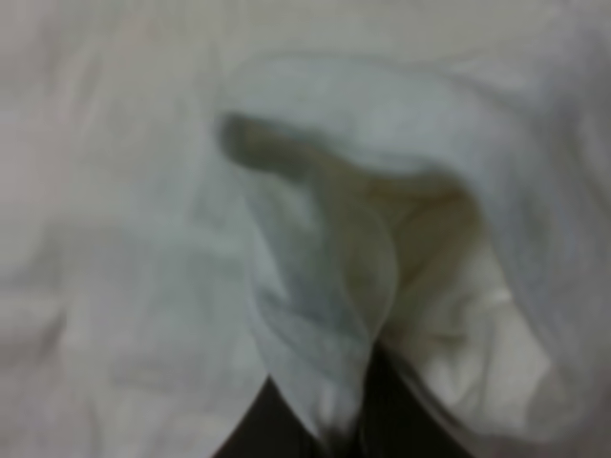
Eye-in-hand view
[INFO] measured depth of pixel (29, 73): 177 mm
[INFO] d(pixel (26, 140), pixel (29, 73)): 21 mm
[INFO] depth to pixel (48, 371): 173 mm
